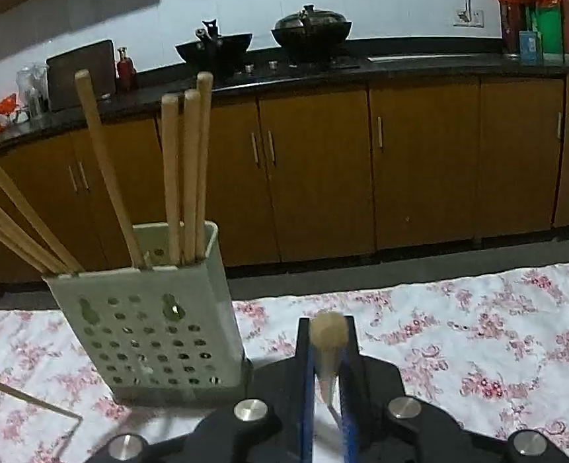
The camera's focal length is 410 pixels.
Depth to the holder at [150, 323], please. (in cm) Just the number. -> 27.8
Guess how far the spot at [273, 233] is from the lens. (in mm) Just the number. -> 1579
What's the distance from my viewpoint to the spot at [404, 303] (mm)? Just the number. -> 410
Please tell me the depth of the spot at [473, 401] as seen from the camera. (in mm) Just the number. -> 281
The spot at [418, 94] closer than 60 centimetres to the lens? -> nope
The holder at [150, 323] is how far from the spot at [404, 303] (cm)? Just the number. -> 25.9
